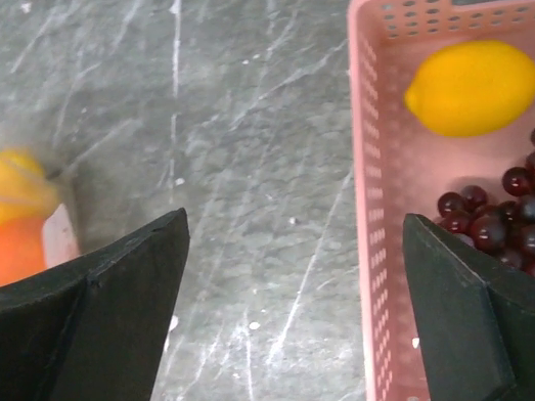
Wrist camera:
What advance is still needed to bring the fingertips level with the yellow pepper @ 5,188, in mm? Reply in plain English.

The yellow pepper @ 5,188 lies ahead of the gripper tips, along the gripper axis, by 139mm.

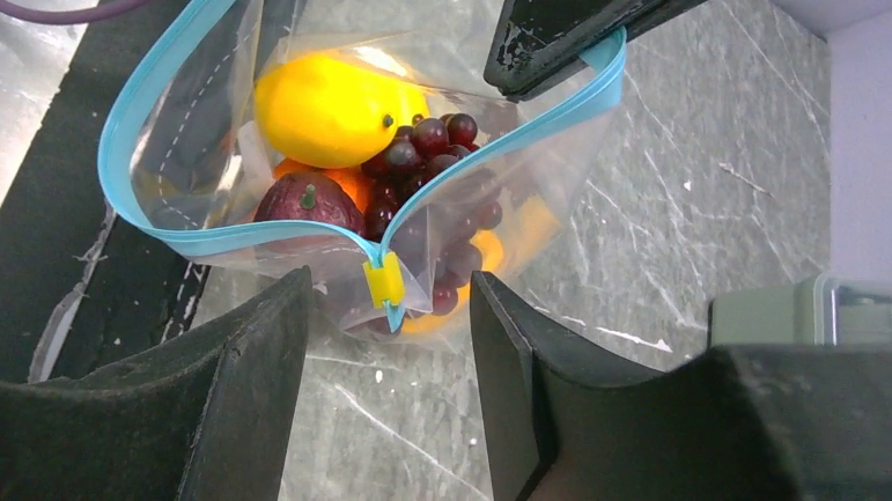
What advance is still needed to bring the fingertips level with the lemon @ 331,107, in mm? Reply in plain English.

The lemon @ 331,107 lies ahead of the gripper tips, along the gripper axis, by 122mm.

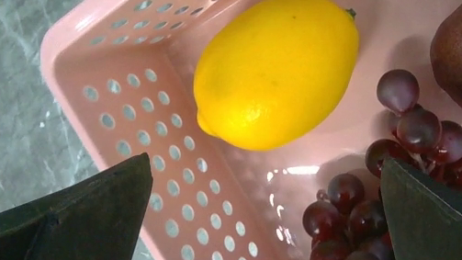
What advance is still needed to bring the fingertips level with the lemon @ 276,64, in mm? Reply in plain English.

The lemon @ 276,64 lies ahead of the gripper tips, along the gripper axis, by 42mm.

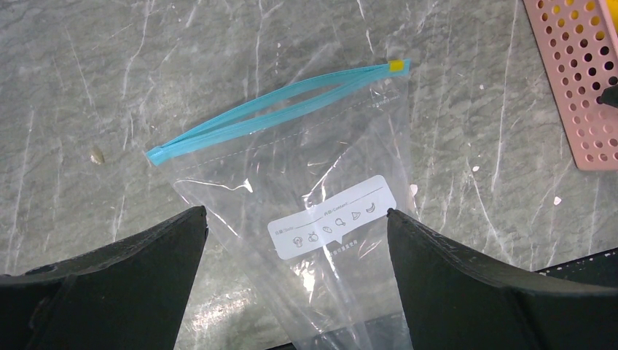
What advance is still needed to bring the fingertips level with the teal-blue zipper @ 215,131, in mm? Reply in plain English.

The teal-blue zipper @ 215,131 lies ahead of the gripper tips, along the gripper axis, by 126mm.

